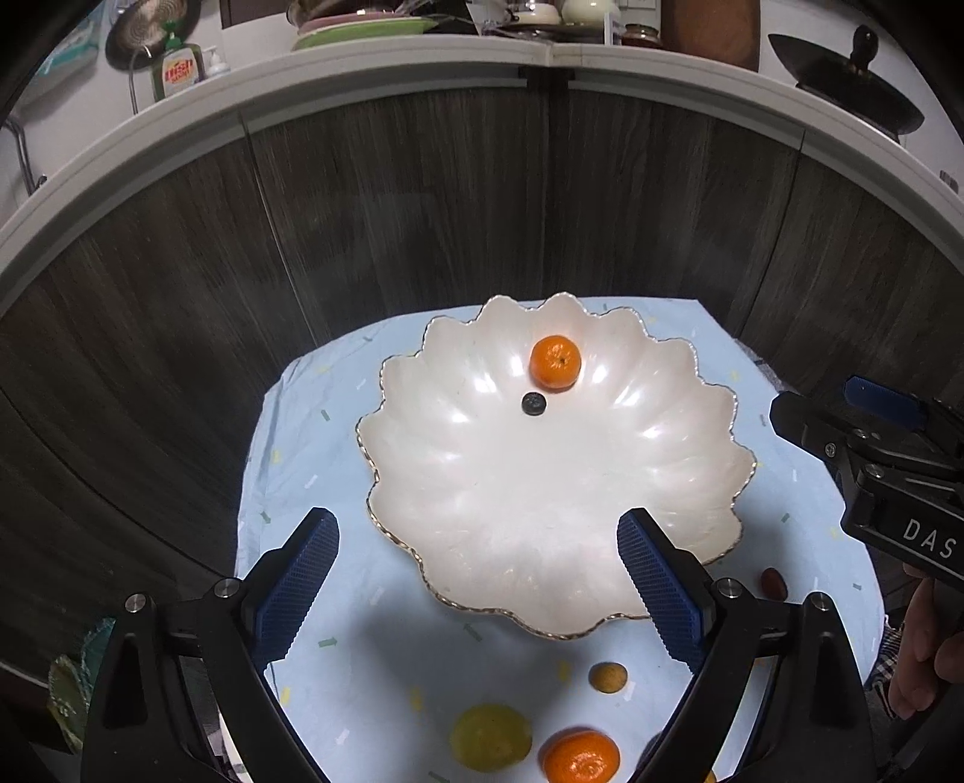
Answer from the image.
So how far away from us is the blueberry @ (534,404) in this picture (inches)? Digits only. 12.4
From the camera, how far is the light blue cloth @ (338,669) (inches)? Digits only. 7.6
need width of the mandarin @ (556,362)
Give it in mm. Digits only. 47
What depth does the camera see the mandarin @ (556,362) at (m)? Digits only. 0.311
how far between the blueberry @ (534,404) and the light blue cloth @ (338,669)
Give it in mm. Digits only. 262
